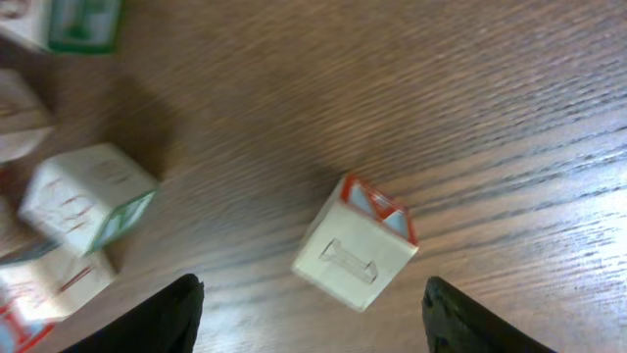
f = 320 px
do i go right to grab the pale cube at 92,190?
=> No.
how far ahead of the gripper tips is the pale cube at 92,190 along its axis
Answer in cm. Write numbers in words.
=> Four centimetres.
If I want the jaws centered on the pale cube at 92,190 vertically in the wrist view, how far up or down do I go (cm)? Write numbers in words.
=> Up: one centimetre.
